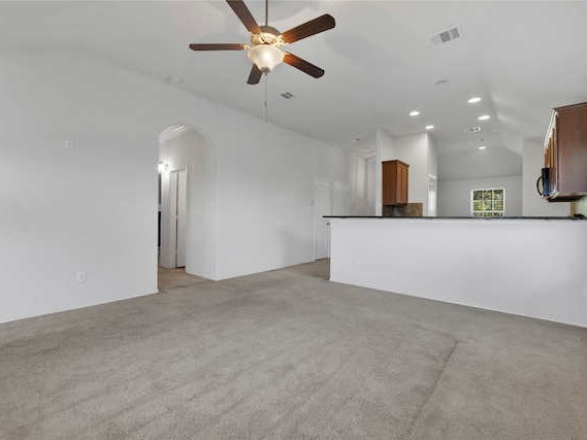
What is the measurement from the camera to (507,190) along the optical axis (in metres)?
10.1

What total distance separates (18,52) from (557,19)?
17.2 ft

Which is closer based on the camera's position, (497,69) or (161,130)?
(497,69)

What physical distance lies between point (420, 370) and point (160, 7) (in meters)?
3.88

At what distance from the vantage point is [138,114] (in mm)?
4085

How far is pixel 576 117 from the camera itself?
3060 mm

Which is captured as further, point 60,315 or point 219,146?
point 219,146

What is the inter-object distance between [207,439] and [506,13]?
152 inches

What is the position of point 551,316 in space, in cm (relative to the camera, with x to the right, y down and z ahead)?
(293, 110, 325)

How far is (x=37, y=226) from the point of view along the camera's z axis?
3263 mm

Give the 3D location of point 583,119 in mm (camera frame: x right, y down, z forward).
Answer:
(3066, -1070, 3019)

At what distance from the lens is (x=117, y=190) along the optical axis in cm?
388

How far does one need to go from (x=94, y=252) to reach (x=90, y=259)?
0.09m

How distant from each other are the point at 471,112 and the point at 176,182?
6.19 meters

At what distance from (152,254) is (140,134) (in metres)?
1.76

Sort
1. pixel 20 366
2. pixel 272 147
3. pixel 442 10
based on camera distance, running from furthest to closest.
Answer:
pixel 272 147
pixel 442 10
pixel 20 366

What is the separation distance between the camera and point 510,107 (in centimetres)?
474

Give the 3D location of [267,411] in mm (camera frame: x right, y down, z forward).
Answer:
(-153, 1130, 1675)

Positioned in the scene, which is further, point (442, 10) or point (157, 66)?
point (157, 66)

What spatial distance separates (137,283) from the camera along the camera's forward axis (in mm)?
4081

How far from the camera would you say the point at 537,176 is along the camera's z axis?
20.5 feet

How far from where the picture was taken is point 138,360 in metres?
2.27

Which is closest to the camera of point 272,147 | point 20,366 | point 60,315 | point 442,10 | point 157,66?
point 20,366
